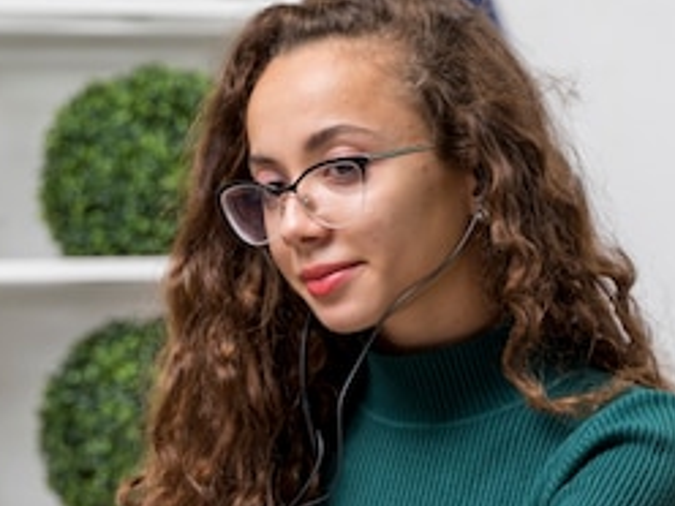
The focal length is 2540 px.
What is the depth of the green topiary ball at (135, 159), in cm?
283.4
